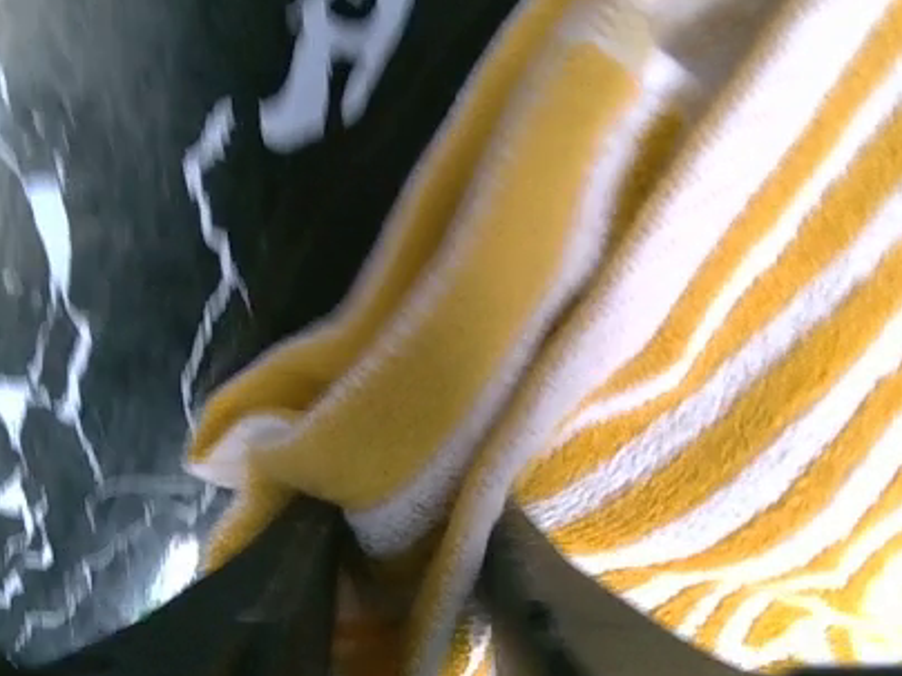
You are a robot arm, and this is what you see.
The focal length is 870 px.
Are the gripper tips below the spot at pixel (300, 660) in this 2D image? No.
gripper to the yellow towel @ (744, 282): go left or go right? Right.
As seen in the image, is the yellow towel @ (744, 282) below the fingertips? No.
